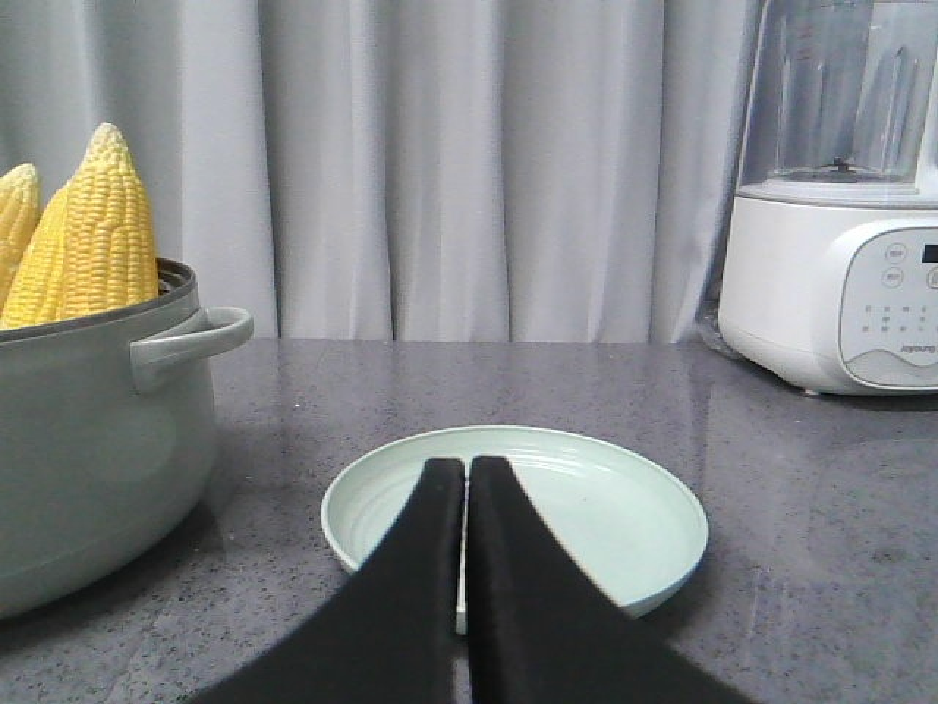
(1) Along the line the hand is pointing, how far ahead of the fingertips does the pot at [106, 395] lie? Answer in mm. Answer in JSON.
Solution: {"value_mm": 184}
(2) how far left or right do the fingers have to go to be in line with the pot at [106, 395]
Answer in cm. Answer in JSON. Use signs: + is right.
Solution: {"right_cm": -15.3}
